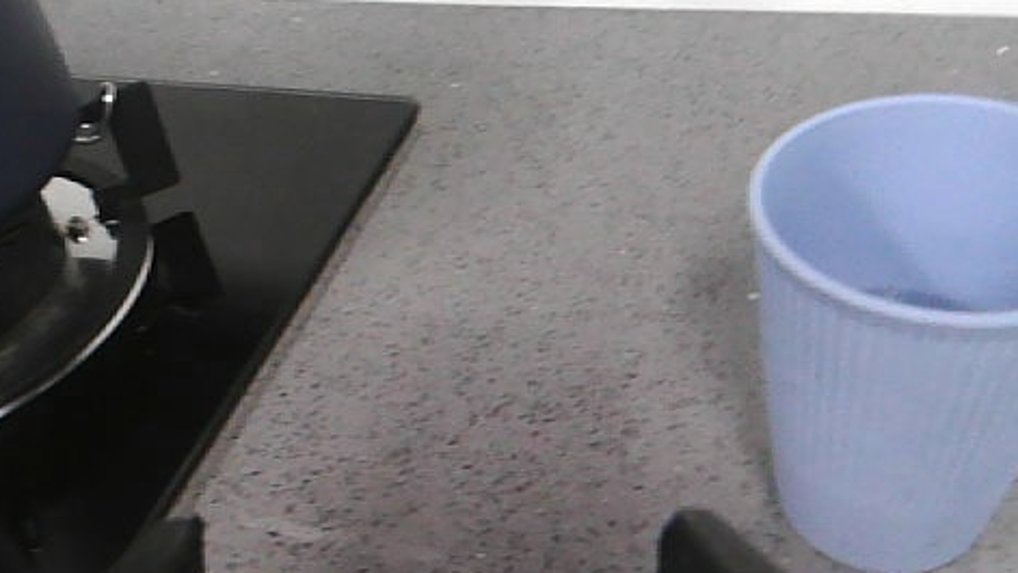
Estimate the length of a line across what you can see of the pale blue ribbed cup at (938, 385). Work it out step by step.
Physical size ≈ 12.0 cm
Edge pixels: (938, 96), (938, 565)
Size in the image = 565 − 96 = 469 px
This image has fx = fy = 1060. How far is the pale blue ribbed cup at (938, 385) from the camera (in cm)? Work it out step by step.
Depth = focal length × physical size / size in the image = 1060 × 12.0 / 469 = 27.1 cm
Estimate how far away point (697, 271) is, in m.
0.391
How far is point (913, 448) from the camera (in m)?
0.241
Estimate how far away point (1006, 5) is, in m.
0.484
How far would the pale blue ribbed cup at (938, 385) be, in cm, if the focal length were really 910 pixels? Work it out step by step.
Depth = focal length × physical size / size in the image = 910 × 12.0 / 469 = 23.3 cm
